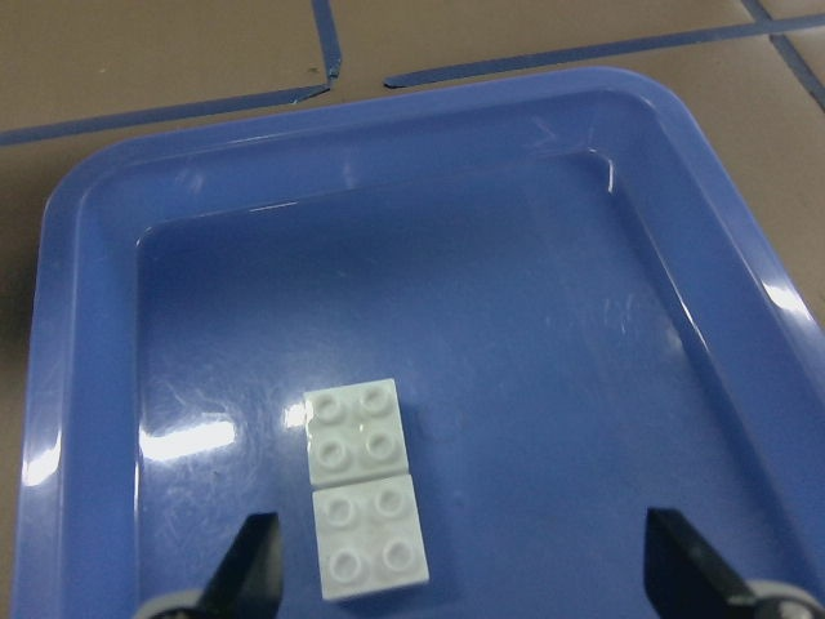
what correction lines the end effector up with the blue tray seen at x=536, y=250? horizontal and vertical Right by 3.9 centimeters; up by 7.3 centimeters
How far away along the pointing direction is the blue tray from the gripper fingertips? 10.2 centimeters
